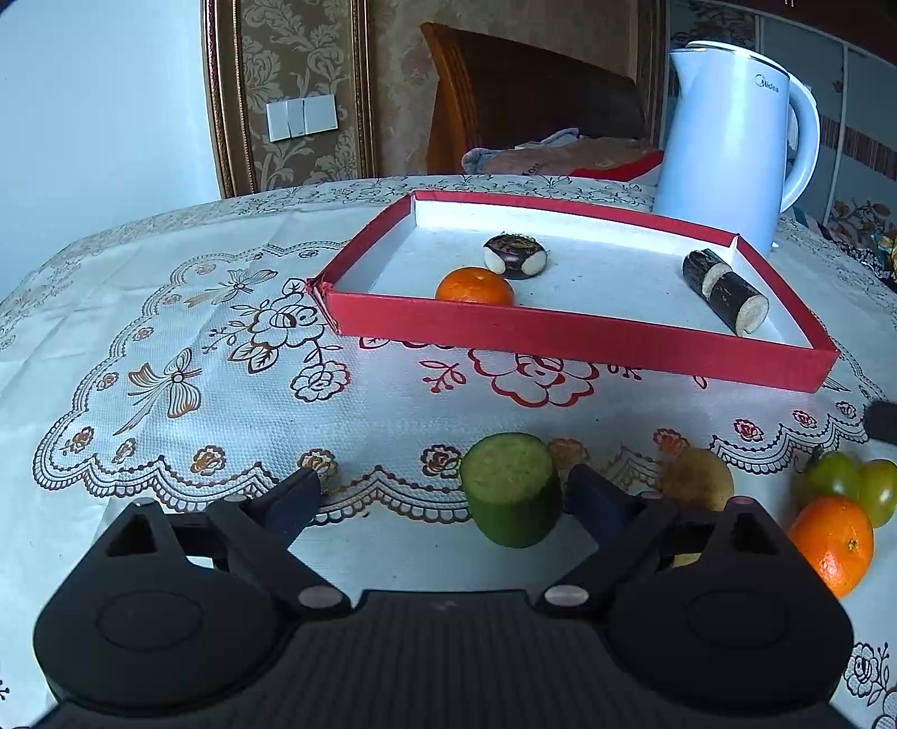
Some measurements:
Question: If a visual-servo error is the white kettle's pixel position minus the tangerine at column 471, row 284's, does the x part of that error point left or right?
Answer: right

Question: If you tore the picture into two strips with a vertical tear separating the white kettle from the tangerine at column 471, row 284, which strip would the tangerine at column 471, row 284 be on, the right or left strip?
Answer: left

